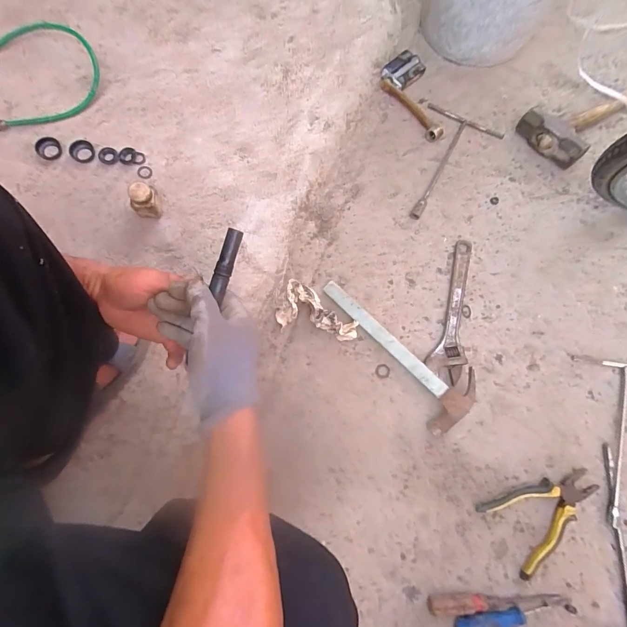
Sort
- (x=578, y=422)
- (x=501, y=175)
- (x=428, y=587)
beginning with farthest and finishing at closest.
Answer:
(x=501, y=175)
(x=578, y=422)
(x=428, y=587)

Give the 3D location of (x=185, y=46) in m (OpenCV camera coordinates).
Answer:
(-0.262, -0.547, 0.752)

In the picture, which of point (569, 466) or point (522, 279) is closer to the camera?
point (569, 466)

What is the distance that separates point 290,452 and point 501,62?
3.260ft

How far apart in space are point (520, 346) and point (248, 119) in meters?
0.686

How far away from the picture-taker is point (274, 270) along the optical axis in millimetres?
715

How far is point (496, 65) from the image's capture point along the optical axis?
0.869 metres

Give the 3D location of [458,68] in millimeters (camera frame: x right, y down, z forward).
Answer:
(346, -584, 872)

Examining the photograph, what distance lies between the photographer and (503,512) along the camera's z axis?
0.599m

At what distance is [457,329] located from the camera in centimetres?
68.4

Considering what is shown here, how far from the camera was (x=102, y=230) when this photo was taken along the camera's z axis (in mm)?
650

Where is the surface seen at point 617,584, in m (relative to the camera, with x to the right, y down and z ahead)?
(0.472, 0.421, 0.569)

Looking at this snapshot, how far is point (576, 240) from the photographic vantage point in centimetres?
73.2

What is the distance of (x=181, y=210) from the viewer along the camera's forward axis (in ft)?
2.209

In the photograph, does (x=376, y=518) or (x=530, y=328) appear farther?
(x=530, y=328)

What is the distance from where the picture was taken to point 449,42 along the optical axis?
864 millimetres

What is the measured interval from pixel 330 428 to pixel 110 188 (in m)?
0.590

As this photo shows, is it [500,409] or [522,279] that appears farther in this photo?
[522,279]

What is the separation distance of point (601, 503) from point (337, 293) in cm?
55.4

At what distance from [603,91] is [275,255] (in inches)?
33.07

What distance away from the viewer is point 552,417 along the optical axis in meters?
0.635

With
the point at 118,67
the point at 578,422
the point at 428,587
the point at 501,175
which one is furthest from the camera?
the point at 501,175

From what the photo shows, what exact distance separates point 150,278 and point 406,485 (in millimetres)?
511
